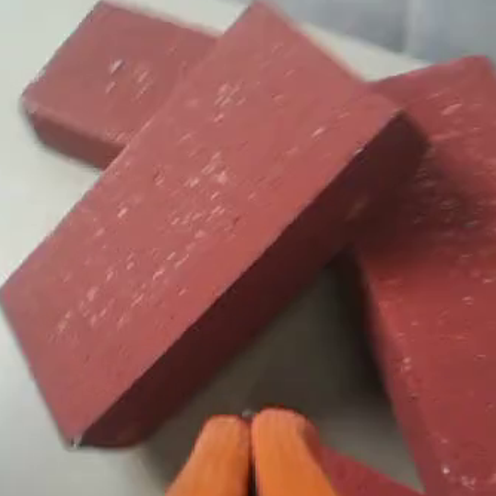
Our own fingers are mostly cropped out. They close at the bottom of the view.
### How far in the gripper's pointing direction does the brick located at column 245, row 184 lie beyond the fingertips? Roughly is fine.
10 inches

